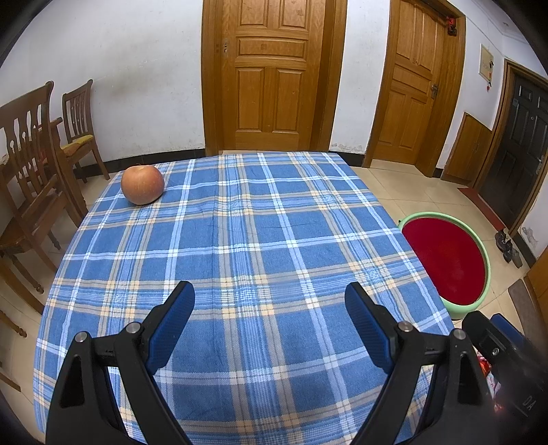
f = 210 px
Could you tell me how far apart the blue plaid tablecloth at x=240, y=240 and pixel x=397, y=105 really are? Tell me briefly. Straight line: 2092 mm.
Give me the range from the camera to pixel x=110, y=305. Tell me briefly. Somewhere near 177 mm.
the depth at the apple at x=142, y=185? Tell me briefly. 280 mm or so.
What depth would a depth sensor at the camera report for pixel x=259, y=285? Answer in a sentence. I'd estimate 219 mm.
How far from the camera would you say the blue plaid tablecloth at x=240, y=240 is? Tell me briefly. Roughly 265 mm from the viewpoint.
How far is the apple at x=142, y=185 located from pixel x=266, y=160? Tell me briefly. Roughly 253 mm.
